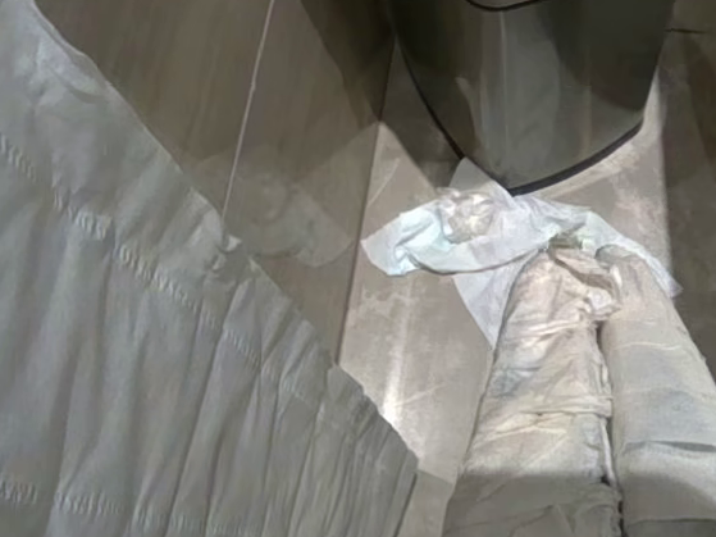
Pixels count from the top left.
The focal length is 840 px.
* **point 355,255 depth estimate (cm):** 77.4
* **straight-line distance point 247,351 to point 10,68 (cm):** 13.6
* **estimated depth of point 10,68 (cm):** 15.3
